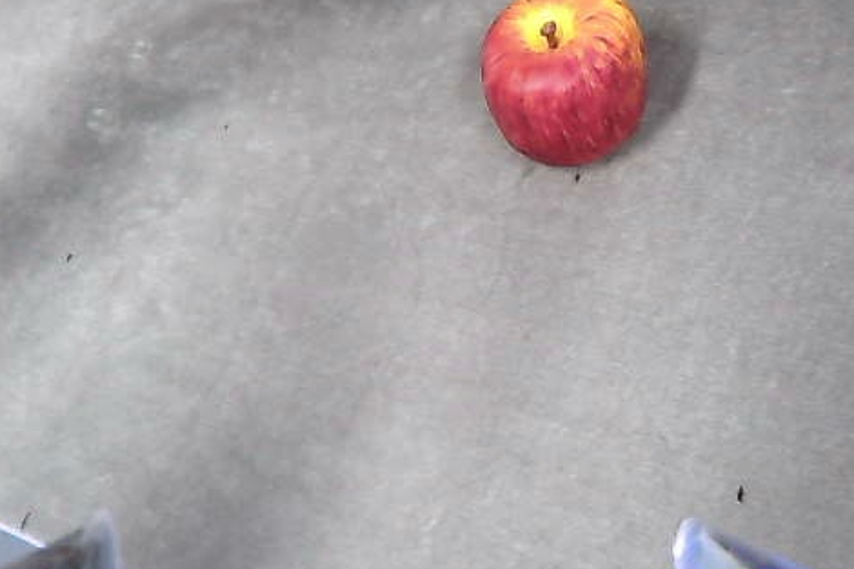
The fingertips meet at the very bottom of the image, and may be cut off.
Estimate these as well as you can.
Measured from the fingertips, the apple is 26.6 centimetres away.
